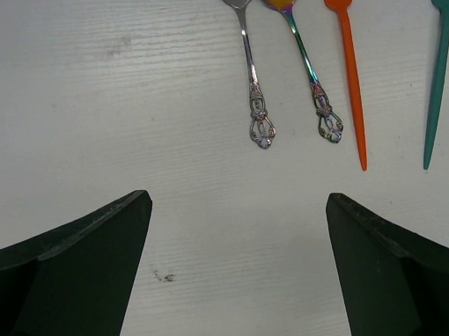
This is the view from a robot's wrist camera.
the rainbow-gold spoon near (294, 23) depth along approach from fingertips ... 0.171 meters
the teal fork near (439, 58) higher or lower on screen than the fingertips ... Higher
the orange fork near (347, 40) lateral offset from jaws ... Right: 0.080 meters
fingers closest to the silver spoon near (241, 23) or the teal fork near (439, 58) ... The silver spoon
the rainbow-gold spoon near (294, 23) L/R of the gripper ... Right
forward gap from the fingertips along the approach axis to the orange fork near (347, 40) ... 0.162 meters
